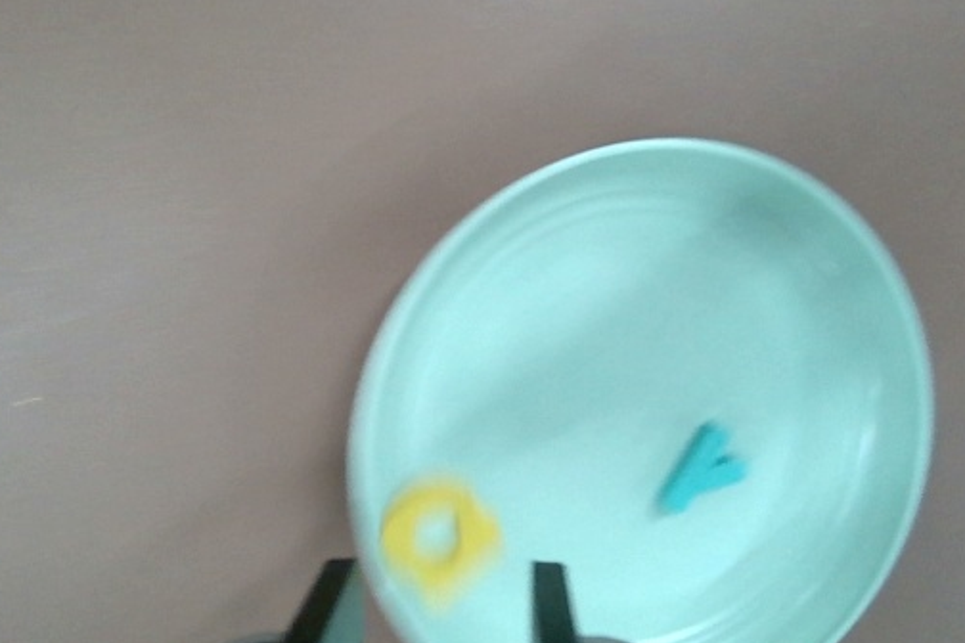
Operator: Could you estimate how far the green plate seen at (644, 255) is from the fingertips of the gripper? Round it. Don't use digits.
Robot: Fourteen centimetres
